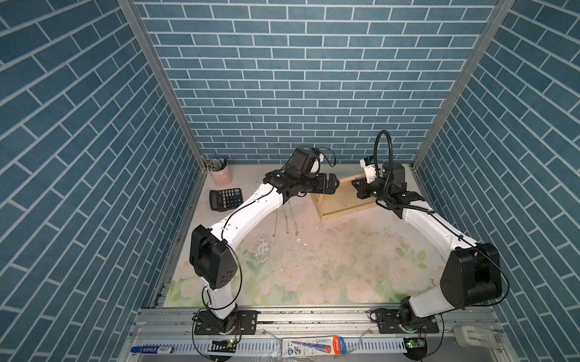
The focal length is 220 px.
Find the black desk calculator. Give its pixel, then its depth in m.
(220, 200), 1.050 m
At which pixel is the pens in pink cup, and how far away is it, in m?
(215, 165), 0.989 m
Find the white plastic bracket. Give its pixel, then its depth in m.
(466, 336), 0.693 m
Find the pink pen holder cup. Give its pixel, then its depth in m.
(223, 177), 1.077 m
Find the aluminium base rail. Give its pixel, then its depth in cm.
(259, 334), 73.1 cm
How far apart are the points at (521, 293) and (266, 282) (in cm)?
81.6
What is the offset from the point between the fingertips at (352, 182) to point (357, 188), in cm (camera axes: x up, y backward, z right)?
-2.5, 3.7, 1.3
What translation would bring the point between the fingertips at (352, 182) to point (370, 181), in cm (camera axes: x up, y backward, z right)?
0.1, 9.4, 4.2
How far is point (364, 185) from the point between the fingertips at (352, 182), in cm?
10.7
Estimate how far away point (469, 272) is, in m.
0.439
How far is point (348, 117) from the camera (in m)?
1.043
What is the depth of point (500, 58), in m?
0.755
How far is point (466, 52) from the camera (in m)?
0.832
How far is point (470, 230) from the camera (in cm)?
88.2
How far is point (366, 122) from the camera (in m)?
1.059
